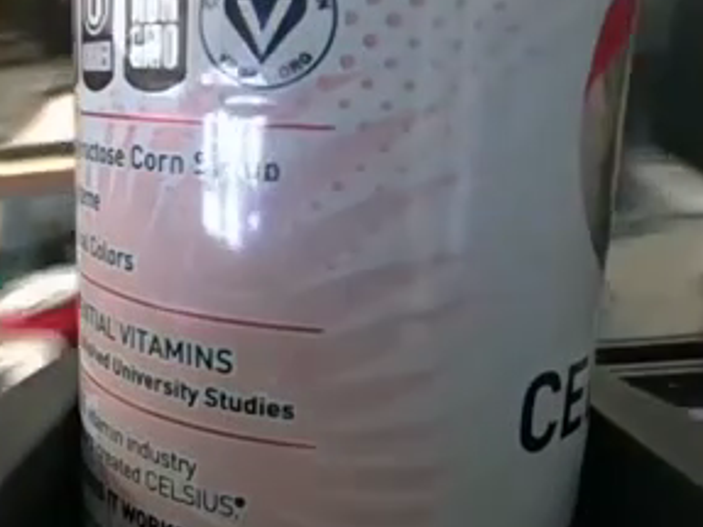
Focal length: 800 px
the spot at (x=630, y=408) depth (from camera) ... 9cm.
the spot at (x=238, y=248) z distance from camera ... 6cm.
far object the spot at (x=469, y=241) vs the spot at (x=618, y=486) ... The spot at (x=618, y=486).
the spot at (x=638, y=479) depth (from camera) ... 8cm.
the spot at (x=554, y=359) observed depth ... 7cm.
